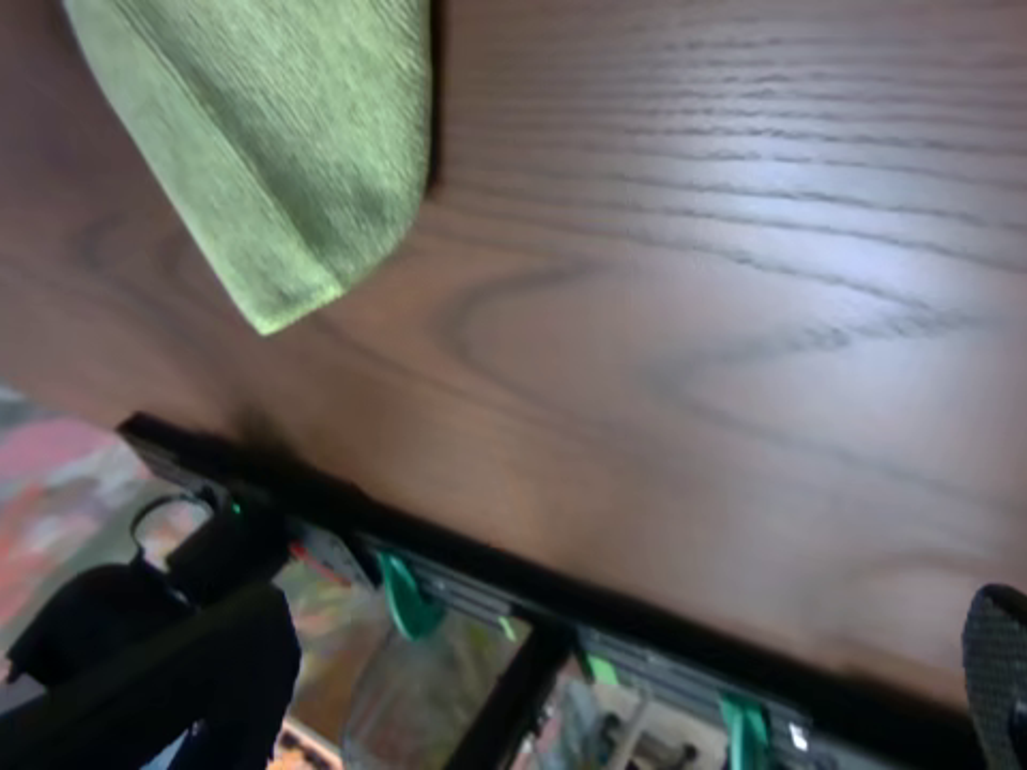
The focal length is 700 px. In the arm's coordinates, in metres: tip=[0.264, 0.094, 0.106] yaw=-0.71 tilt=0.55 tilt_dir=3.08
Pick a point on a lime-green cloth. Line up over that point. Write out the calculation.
Lime-green cloth: at (266, 88)
Spot straight below the gripper: (831, 229)
Offset right in the picture ≈ -0.164 m
Offset up in the picture ≈ 0.016 m
Picture right, in the arm's axes = (cos(yaw), sin(yaw)) = (cos(-0.71), sin(-0.71)) = (0.758, -0.652)
Picture up, in the arm's axes = (-sin(yaw), cos(yaw)) = (0.652, 0.758)
Move = offset right · picture right + offset up · picture up = -0.164 · (0.758, -0.652) + 0.016 · (0.652, 0.758) = (-0.114, 0.119) m
Target = tip + move = (0.264, 0.094) + (-0.114, 0.119) = (0.150, 0.213) m
Distance to move = √((-0.114)² + 0.119²) = 0.165 m
Lined up before the move (within 0.02 m)? 0.165 ≥ 0.02, so no
